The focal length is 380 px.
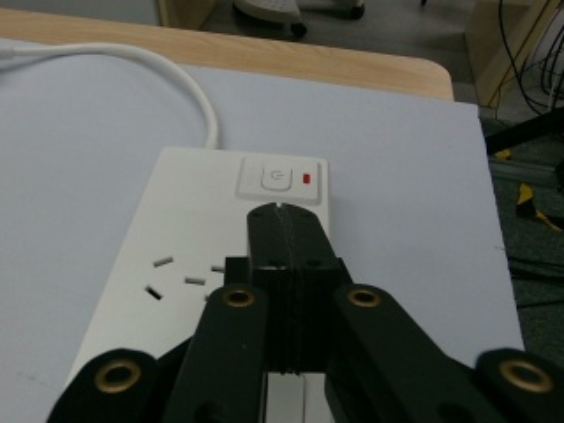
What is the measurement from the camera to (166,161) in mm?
184

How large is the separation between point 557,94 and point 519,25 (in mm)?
310

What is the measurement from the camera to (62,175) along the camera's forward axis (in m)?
0.206

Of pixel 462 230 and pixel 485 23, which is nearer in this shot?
pixel 462 230

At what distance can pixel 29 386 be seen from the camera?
0.441 ft

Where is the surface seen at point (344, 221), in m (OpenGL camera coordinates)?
(0.031, -0.005, -0.197)

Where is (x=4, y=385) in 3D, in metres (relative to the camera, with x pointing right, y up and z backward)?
(-0.104, -0.066, -0.134)

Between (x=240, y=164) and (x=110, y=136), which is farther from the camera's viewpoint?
(x=110, y=136)

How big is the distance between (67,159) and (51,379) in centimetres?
12.9

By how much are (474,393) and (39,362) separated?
15.3cm

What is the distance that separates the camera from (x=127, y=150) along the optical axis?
22.3 cm

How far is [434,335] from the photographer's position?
0.524 feet

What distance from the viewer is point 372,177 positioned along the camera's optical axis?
8.60 inches

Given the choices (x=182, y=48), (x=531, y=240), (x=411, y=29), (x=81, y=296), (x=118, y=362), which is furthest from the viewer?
(x=411, y=29)

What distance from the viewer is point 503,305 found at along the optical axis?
16.9 centimetres

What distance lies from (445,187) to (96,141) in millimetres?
204

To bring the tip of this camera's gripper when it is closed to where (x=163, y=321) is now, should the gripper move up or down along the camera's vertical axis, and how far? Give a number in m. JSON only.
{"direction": "down", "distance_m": 0.032}

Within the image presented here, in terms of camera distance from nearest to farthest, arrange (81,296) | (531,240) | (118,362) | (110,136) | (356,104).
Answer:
(118,362) < (81,296) < (110,136) < (356,104) < (531,240)

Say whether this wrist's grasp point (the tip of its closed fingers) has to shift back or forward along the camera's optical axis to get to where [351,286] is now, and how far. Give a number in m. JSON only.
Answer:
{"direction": "back", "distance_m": 0.036}

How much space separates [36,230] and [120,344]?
3.76 inches

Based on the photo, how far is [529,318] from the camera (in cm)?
87.8

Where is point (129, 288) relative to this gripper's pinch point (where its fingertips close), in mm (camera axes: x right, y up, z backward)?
(-55, -22, -26)

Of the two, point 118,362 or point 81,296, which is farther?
point 81,296

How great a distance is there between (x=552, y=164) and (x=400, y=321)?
4.457ft

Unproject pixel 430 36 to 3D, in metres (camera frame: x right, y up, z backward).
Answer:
(0.623, 0.741, -1.673)

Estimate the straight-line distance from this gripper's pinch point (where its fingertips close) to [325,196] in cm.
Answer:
6.6

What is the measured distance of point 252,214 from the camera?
0.107m
